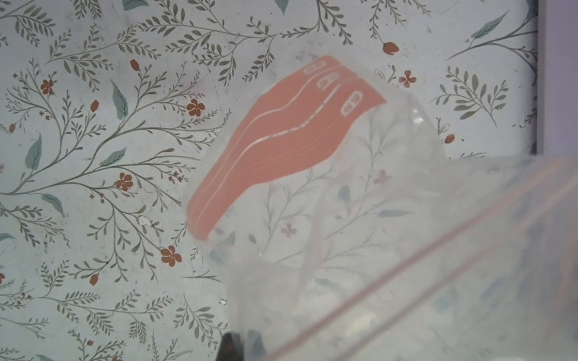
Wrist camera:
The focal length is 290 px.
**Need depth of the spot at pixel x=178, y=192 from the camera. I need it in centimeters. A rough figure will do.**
25

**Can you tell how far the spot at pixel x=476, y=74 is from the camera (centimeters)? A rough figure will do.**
24

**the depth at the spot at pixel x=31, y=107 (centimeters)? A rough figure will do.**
24

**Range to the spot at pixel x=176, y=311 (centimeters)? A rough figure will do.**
26

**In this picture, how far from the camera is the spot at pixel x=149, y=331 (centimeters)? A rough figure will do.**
26

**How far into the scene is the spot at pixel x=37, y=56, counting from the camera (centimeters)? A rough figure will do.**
23

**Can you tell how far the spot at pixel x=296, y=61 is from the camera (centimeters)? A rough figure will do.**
24

